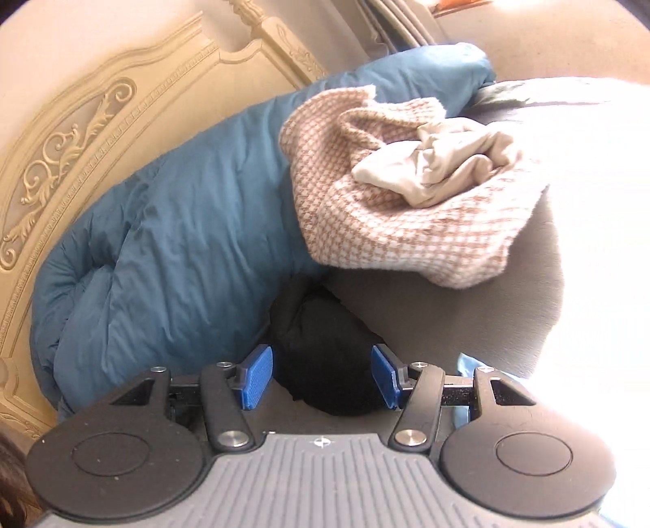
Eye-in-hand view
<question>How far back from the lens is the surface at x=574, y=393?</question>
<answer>The image puts the surface at x=574, y=393 at a depth of 0.194 metres.</answer>
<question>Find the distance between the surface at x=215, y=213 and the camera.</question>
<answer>In camera coordinates, the surface at x=215, y=213 has a depth of 0.412 metres.</answer>
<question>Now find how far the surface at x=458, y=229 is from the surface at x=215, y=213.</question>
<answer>Taking depth into account, the surface at x=215, y=213 and the surface at x=458, y=229 are 0.321 metres apart.</answer>
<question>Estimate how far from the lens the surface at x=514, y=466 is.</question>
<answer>The z-distance from the camera to the surface at x=514, y=466 is 0.044 metres.</answer>
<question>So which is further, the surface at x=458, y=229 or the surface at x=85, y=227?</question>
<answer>Out of the surface at x=458, y=229 and the surface at x=85, y=227, the one further from the camera is the surface at x=85, y=227.</answer>
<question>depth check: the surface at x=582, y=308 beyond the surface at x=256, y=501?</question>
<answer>Yes</answer>
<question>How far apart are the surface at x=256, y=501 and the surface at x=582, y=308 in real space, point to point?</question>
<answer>The estimated distance from the surface at x=582, y=308 to the surface at x=256, y=501 is 0.336 metres.</answer>
